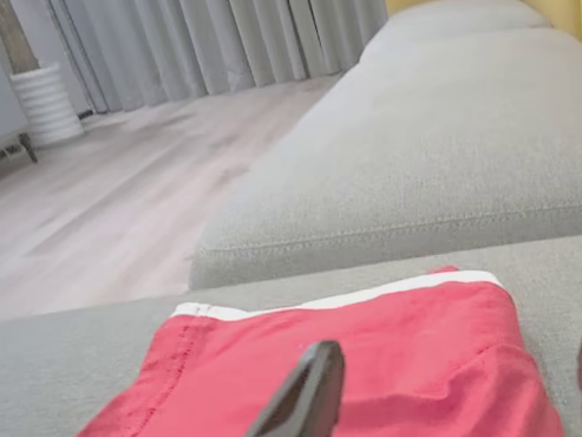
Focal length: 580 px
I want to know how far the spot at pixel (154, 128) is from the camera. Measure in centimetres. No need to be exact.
About 325 cm.
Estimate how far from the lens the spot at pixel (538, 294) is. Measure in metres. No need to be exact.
About 0.29 m.
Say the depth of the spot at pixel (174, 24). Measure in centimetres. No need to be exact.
About 378 cm.
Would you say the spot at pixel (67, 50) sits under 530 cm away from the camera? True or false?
True.
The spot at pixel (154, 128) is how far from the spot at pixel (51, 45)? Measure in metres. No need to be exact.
About 1.04 m.
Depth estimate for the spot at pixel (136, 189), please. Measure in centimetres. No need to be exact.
About 225 cm.
